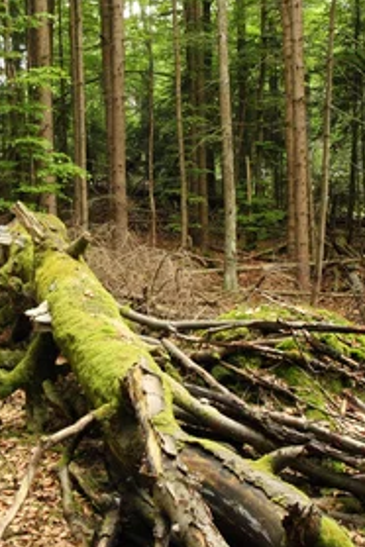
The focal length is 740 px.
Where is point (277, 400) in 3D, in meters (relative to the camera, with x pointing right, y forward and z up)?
(0.77, 6.14, -1.04)

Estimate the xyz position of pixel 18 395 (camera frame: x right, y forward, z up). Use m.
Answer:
(-1.53, 6.87, -1.13)

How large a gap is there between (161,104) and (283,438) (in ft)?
64.2

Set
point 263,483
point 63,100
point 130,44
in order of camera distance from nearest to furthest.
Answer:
point 263,483, point 63,100, point 130,44

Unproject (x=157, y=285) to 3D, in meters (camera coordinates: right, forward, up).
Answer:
(-0.33, 9.83, -0.15)

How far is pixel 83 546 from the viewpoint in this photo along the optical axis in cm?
443

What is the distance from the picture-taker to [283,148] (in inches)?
876

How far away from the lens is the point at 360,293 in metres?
12.7

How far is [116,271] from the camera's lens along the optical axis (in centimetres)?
984

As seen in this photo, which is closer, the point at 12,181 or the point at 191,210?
the point at 12,181

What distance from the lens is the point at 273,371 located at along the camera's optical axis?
648cm

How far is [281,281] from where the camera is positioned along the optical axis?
48.4 feet

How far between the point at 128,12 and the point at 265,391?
83.2 feet

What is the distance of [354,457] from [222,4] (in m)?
9.97

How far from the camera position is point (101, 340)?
204 inches

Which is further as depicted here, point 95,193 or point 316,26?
point 95,193

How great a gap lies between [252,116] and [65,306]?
16998mm

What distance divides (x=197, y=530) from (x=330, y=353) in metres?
3.43

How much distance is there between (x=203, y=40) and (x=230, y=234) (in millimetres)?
6864

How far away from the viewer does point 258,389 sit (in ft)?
20.4

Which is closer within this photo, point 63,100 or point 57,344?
point 57,344

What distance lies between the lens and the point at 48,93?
44.1 feet

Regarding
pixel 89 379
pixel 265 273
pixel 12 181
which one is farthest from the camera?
pixel 12 181
